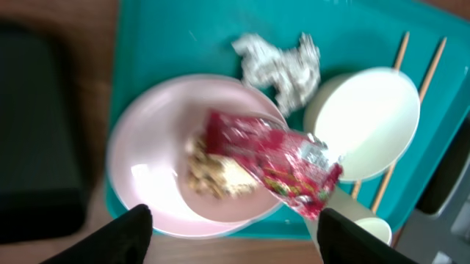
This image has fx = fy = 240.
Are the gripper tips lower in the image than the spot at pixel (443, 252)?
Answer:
No
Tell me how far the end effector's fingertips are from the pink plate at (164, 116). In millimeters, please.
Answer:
About 154 millimeters
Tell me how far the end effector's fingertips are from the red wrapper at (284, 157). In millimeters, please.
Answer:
About 129 millimeters
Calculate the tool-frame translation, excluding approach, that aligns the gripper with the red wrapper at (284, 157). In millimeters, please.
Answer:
Right 45 millimeters, down 42 millimeters
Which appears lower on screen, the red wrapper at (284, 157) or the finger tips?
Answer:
The finger tips
